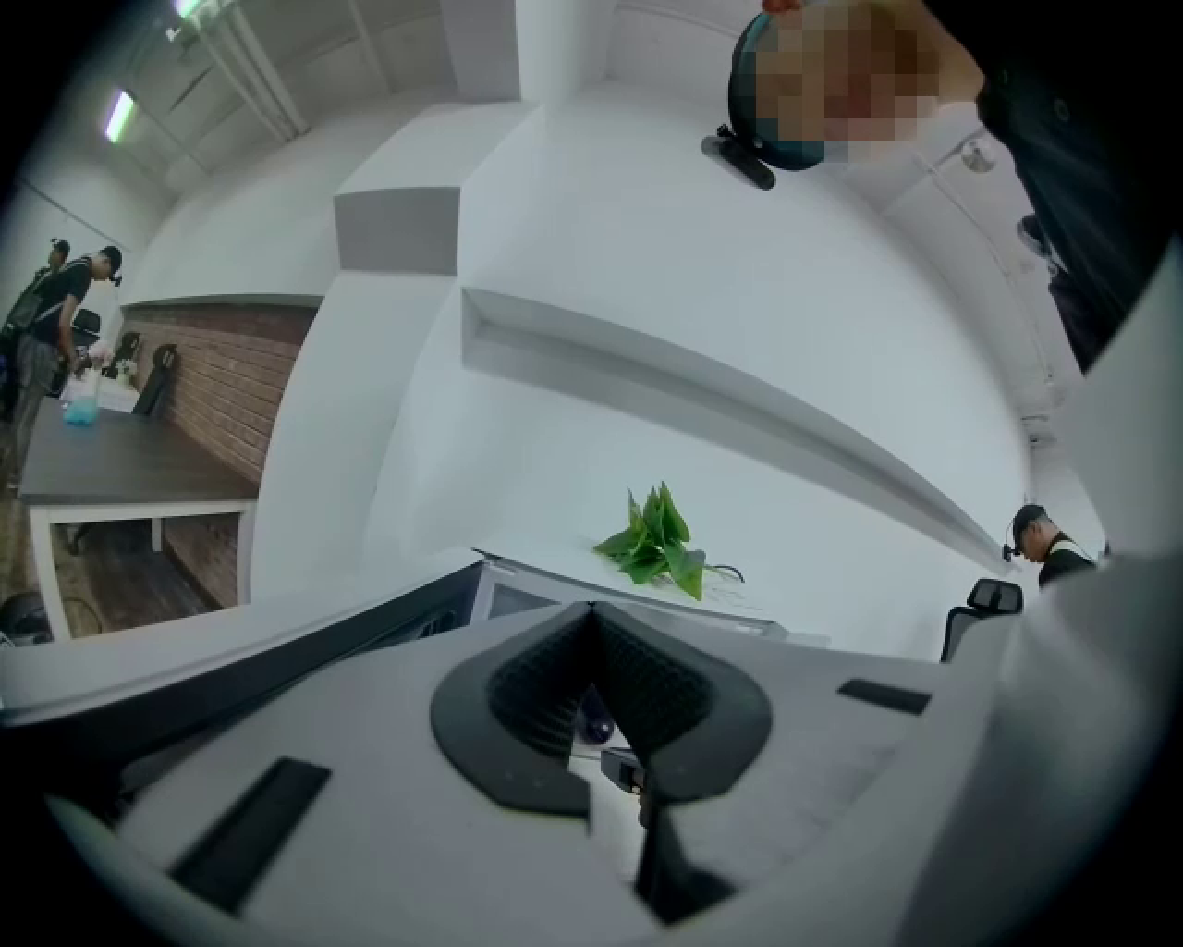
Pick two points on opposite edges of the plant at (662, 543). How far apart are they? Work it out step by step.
Physical size: about 12.2 cm
Edge pixels: (628, 516), (703, 576)
Size in the image = sqrt((703 - 628)^2 + (576 - 516)^2) = 96 px
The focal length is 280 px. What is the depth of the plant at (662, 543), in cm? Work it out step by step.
Depth = focal length * physical size / size in the image = 280 * 12.2 / 96 = 35.6 cm
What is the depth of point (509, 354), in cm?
71.5
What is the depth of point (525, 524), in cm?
69.6
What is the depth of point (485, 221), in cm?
51.6
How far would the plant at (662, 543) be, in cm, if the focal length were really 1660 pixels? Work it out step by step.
Depth = focal length * physical size / size in the image = 1660 * 12.2 / 96 = 211.0 cm
